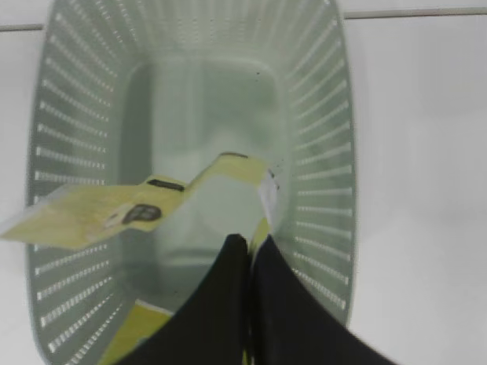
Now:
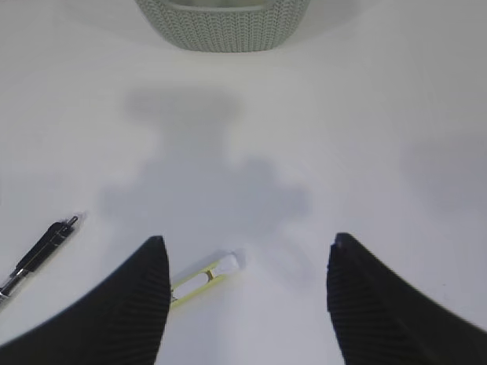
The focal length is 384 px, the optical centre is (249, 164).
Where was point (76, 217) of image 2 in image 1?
out of view
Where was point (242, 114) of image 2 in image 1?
out of view
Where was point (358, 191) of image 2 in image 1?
out of view
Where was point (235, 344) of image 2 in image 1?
out of view
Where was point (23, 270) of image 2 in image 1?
out of view
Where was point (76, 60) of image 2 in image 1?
out of view
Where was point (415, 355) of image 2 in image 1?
on the gripper
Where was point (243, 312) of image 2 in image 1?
out of view
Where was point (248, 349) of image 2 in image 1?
out of view
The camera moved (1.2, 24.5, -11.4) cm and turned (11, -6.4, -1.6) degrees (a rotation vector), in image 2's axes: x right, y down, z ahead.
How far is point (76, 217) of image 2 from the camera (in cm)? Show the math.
Same point in image 1: out of view, so can't triangulate
Depth ≈ 31.0 cm
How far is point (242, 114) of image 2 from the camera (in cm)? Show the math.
Same point in image 1: out of view, so can't triangulate
Depth ≈ 33.6 cm
